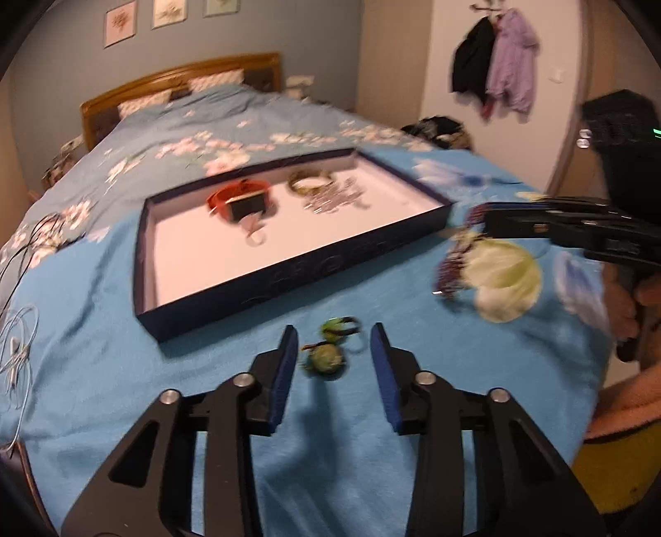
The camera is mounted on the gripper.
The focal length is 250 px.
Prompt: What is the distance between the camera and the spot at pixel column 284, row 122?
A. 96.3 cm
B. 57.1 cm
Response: A

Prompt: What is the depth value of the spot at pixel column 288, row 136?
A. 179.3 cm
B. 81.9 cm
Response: B

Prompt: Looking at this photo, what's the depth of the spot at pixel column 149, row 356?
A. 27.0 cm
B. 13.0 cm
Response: B

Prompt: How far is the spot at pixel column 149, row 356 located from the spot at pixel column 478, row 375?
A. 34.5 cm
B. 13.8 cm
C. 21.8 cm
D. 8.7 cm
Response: C

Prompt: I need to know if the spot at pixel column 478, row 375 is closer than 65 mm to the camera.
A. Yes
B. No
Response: B

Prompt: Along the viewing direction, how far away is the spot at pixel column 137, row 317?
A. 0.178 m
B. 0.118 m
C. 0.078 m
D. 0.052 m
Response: B

